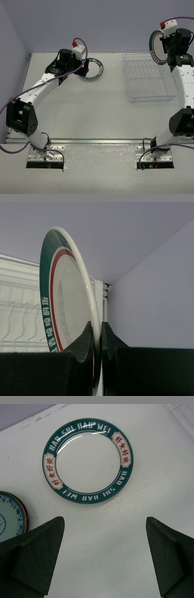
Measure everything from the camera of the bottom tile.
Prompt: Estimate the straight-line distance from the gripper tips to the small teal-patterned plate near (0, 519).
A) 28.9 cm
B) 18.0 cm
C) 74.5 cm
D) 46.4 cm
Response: A

